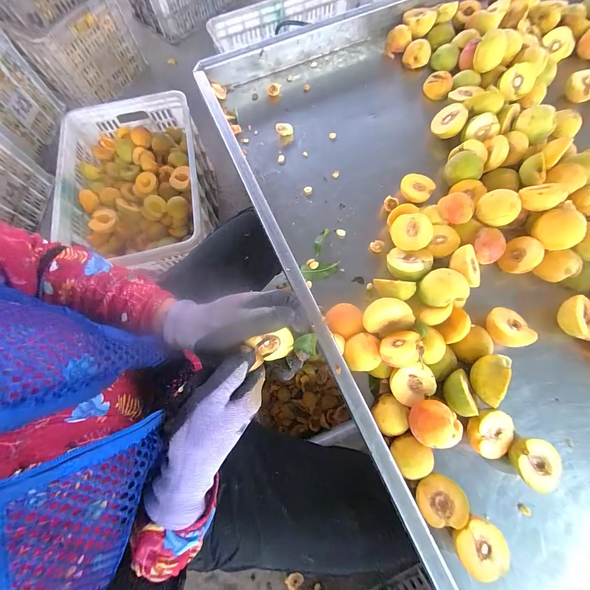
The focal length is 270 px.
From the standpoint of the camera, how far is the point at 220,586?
0.64 m

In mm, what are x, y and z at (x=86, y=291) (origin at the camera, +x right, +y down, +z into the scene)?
(-223, -4, 293)

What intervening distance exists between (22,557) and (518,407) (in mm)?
535

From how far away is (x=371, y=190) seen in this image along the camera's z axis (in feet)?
1.72

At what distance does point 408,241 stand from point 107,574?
49.0 centimetres

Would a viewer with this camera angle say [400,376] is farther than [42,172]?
No

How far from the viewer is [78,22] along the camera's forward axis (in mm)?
943

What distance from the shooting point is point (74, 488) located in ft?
0.55

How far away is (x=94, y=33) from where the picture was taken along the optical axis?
0.99 metres

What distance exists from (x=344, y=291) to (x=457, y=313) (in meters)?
0.16

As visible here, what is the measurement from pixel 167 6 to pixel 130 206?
1037 mm

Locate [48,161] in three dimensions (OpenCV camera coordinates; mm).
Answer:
(-975, -529, 1083)

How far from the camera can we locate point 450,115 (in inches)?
20.17

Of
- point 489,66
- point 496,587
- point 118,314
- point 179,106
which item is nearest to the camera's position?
point 118,314

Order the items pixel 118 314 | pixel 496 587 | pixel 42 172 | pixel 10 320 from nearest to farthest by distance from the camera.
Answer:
pixel 10 320 < pixel 118 314 < pixel 496 587 < pixel 42 172

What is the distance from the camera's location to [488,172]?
0.50m

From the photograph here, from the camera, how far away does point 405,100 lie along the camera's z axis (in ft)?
1.89

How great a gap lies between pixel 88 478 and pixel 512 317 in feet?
1.68

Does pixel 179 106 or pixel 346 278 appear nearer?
pixel 346 278

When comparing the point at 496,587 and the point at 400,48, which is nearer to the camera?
the point at 496,587

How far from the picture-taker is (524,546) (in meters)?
0.35

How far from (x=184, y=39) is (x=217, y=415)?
167.3cm

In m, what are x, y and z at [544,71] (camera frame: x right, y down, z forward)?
(0.507, -0.454, 0.557)
